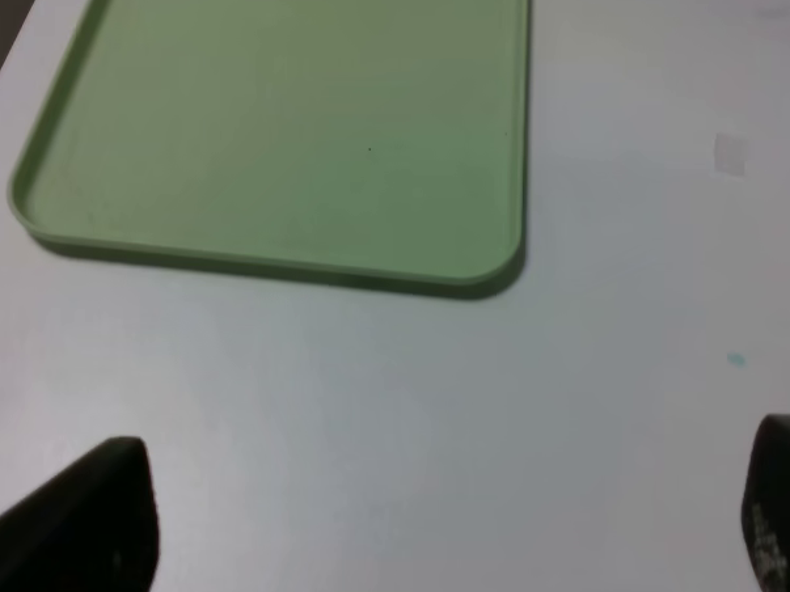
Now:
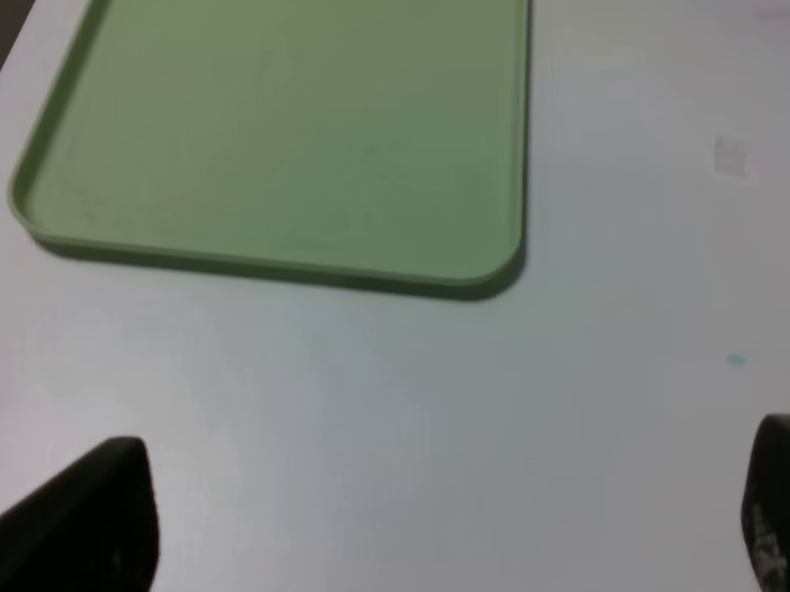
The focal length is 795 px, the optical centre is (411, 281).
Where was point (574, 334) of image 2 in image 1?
[574, 334]
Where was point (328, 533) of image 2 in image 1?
[328, 533]
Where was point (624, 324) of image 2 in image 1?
[624, 323]
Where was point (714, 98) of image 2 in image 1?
[714, 98]
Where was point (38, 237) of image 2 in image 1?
[38, 236]
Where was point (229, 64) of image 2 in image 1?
[229, 64]
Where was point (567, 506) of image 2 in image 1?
[568, 505]
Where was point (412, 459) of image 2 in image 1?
[412, 458]
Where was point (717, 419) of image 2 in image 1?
[717, 419]
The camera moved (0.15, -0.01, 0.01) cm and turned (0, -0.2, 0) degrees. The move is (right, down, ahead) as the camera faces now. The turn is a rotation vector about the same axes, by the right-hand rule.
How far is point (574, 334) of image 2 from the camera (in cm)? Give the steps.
In image 1: (574, 334)
Lens distortion: small
Without the rotation = (574, 334) rotated by (0, 0.2, 0) degrees = (577, 334)
Parallax in x = 577 - 574 = 3 px, too small to triangulate
Estimated depth ≈ 39.8 cm
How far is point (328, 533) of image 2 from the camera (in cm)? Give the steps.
In image 1: (328, 533)
Lens distortion: small
Without the rotation = (328, 533) rotated by (0, 0.2, 0) degrees = (331, 533)
Parallax in x = 331 - 328 = 3 px, too small to triangulate
Estimated depth ≈ 34.1 cm
